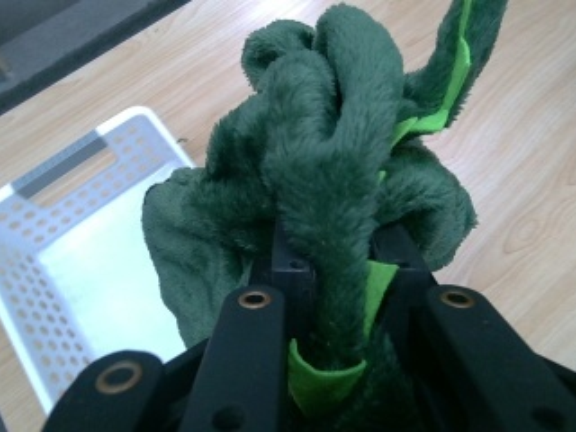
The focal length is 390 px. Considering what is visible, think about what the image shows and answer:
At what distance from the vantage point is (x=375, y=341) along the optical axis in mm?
82

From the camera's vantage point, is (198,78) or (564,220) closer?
(564,220)

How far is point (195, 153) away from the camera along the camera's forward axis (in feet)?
1.318

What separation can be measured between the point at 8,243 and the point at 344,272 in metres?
0.359

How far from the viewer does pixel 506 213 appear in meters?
0.351

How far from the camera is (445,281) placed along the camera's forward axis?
33.1cm

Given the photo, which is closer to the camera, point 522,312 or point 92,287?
point 522,312

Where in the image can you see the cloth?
(335, 180)

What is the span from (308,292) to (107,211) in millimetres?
350

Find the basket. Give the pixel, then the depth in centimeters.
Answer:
[47,251], 36.9 centimeters

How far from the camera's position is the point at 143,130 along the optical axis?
1.142ft

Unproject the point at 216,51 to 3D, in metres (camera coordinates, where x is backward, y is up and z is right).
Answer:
(-0.456, 0.192, -0.083)

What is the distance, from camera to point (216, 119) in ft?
1.368

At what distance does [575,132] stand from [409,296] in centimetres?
40.5

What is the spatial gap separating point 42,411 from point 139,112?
258mm

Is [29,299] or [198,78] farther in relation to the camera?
[198,78]

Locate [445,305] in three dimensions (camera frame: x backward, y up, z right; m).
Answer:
(-0.071, -0.016, 0.029)

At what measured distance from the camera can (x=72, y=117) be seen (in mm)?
435

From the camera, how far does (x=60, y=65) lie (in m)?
1.284
